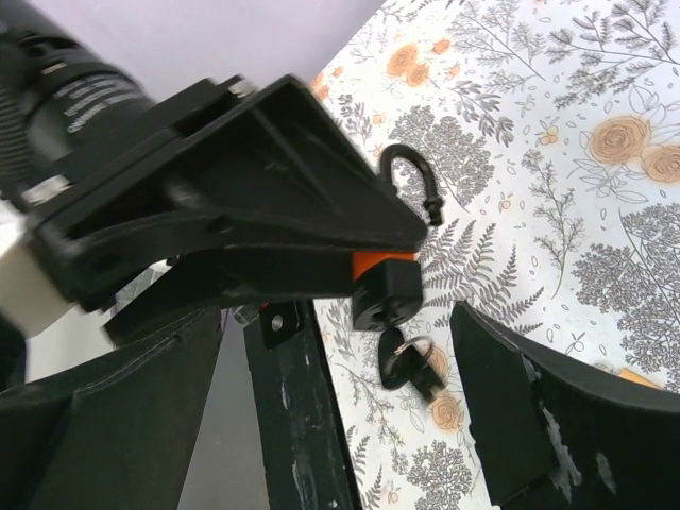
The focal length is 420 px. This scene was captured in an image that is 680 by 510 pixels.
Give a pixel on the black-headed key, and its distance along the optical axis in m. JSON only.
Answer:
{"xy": [395, 356], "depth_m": 0.153}

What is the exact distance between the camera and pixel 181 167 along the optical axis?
0.419 ft

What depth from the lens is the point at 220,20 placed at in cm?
57.8

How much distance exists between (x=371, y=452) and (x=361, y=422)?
29 millimetres

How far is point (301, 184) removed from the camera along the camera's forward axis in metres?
0.15

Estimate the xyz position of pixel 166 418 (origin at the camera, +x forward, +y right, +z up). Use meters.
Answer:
(0.103, -0.043, -0.039)

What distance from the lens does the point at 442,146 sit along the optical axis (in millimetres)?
428

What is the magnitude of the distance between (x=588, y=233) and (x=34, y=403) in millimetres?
343

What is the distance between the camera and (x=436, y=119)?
1.455 ft

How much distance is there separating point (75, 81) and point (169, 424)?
124mm

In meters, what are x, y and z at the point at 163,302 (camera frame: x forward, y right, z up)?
(0.169, -0.072, -0.017)

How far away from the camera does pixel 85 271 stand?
11.0 cm

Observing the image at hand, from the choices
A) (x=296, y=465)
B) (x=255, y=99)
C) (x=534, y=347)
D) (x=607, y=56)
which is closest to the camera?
(x=534, y=347)

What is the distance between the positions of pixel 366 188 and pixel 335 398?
332mm

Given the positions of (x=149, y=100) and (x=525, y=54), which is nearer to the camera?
(x=149, y=100)

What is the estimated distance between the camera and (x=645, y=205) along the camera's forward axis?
0.29m

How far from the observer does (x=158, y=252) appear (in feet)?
0.41

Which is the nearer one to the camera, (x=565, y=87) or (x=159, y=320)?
(x=159, y=320)
